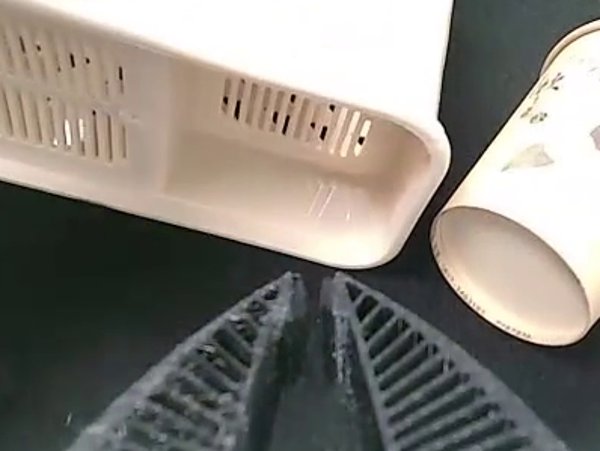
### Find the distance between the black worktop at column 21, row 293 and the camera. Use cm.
19.5 cm

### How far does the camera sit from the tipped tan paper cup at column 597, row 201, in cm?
18.0 cm

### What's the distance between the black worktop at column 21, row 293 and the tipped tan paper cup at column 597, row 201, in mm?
158 mm

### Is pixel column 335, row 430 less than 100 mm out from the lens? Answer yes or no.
No

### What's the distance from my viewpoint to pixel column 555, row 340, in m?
0.208 m

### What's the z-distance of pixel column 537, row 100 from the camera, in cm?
20.6 cm

